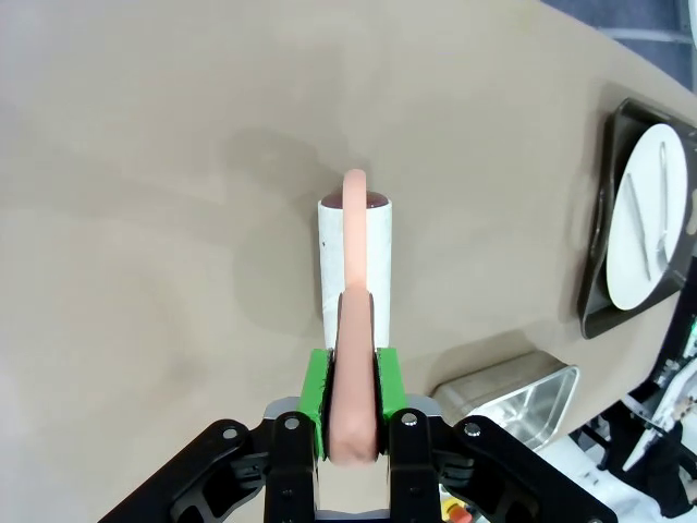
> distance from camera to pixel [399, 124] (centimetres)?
I'd estimate 25 centimetres.
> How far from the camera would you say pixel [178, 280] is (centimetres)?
Somewhere near 23 centimetres.
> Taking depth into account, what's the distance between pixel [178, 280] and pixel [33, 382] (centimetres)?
Looks like 14 centimetres.
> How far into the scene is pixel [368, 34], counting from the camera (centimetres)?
Depth: 22 centimetres.
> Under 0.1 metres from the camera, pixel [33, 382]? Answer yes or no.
no
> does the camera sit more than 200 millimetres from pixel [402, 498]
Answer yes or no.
no
